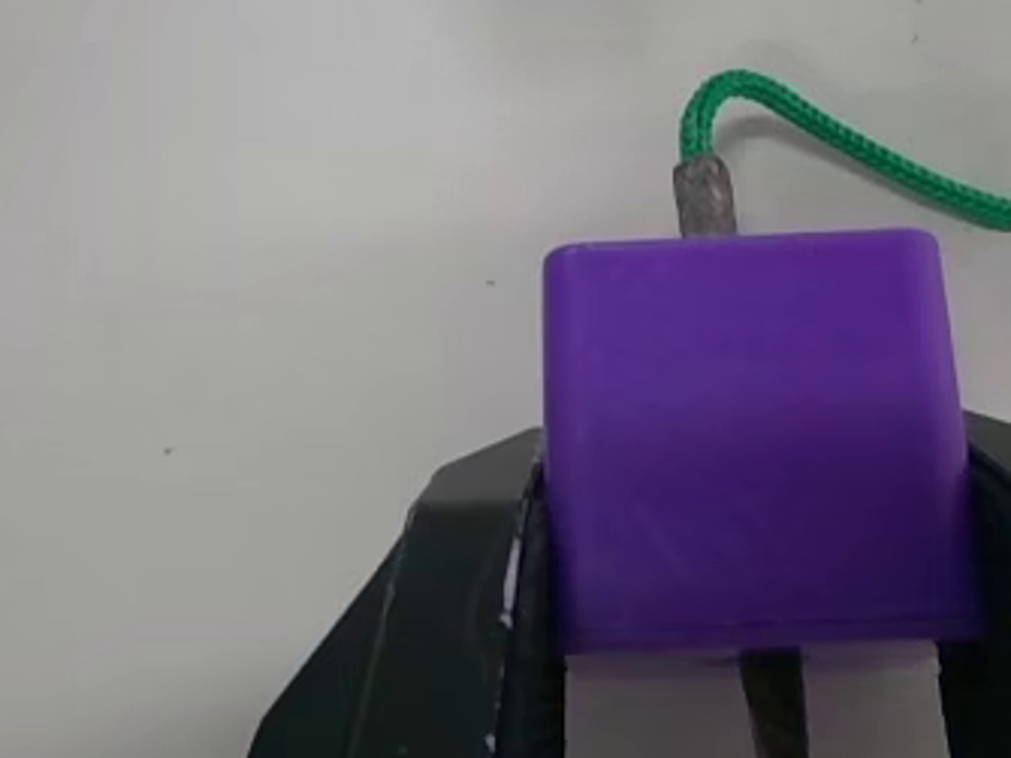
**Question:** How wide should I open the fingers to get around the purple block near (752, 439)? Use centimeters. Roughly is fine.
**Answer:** 3 cm

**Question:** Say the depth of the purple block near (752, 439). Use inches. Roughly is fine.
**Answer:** 3 in

